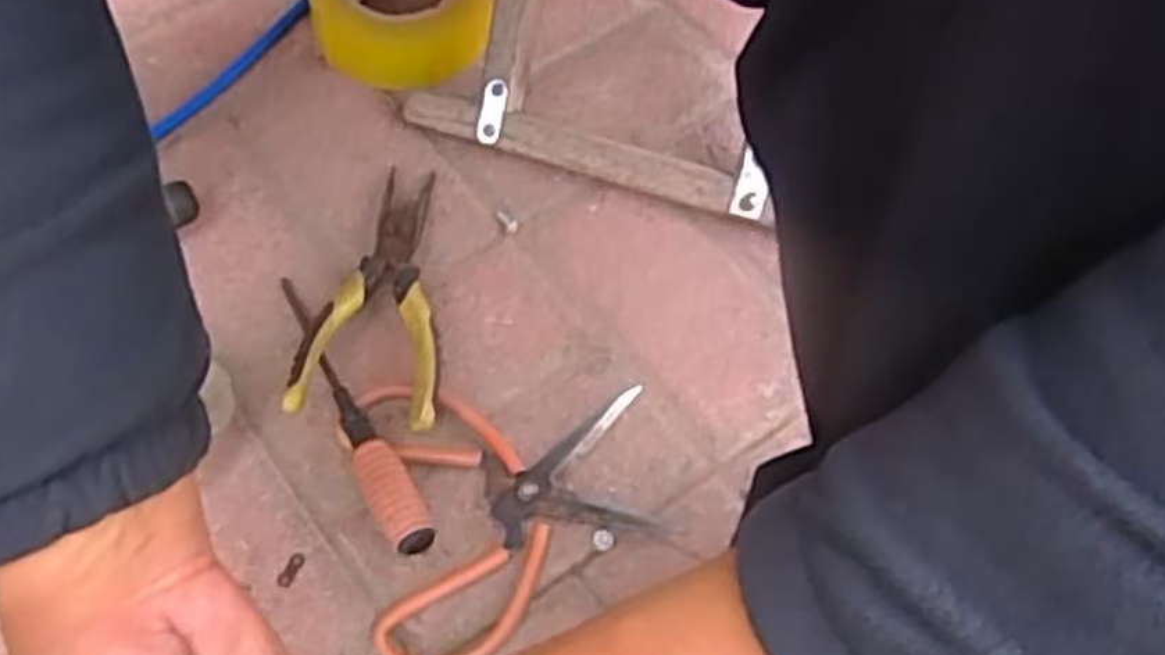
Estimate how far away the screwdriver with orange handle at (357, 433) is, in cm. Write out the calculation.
Edges: (286, 279), (420, 556)
Real size across the view ≈ 17.7 cm
Size in the image = √((420 − 286)² + (556 − 279)²) = 308 px
Focal length ≈ 1070 px
Distance = focal length × real size / size in the image = 1070 × 17.7 / 308 = 61.5 cm
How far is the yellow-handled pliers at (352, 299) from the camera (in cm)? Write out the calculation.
Edges: (432, 175), (283, 409)
Real size across the view ≈ 17.0 cm
Size in the image = √((432 − 283)² + (409 − 175)²) = 277 px
Distance = focal length × real size / size in the image = 1070 × 17.0 / 277 = 65.7 cm
